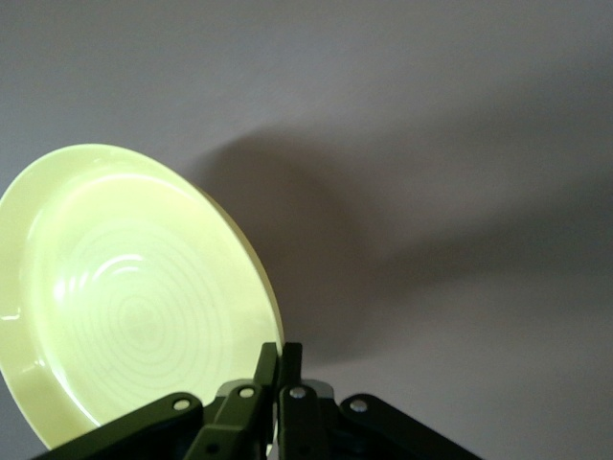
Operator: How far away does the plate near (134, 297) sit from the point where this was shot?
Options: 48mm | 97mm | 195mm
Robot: 195mm
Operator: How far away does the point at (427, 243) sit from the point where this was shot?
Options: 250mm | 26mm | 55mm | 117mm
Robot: 250mm
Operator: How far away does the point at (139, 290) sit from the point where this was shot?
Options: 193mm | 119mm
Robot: 193mm
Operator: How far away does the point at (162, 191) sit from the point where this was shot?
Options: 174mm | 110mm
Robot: 174mm
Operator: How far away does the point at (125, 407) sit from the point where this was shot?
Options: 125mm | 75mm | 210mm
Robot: 210mm
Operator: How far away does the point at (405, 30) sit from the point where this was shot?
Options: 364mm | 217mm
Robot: 217mm
